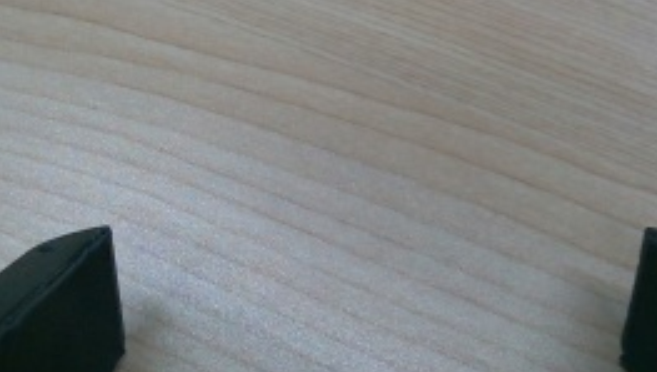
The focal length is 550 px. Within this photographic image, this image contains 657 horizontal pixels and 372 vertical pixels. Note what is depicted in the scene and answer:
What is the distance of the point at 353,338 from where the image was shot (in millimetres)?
98

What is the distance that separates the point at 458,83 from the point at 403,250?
0.044 m

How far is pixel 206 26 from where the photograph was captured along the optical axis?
0.445ft

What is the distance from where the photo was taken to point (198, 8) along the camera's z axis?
0.455 ft

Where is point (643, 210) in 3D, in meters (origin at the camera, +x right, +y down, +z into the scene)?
(0.064, 0.005, 0.111)

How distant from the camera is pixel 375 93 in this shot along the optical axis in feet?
0.412

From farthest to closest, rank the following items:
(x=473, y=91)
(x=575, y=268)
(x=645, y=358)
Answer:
(x=473, y=91) → (x=575, y=268) → (x=645, y=358)

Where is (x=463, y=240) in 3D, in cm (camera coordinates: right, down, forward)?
(2.7, 1.1, 10.8)

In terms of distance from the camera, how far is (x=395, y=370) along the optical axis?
3.76 inches

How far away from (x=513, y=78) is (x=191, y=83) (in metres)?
0.075

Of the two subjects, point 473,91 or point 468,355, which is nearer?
point 468,355

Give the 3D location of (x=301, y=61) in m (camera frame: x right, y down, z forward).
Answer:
(-0.007, -0.029, 0.130)

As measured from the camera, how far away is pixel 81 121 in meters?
0.122

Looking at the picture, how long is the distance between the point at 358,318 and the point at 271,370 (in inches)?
0.73

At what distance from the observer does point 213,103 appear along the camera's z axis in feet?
0.407

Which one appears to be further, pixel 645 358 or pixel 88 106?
pixel 88 106

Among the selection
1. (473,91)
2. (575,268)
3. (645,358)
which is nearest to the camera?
(645,358)

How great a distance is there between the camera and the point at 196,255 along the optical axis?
0.106 m

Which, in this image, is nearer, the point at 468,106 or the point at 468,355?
the point at 468,355

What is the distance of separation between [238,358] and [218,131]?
0.050m

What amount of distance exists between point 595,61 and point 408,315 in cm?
7.9

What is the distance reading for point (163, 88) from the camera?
12.6 centimetres

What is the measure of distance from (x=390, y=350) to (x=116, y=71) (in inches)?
3.51
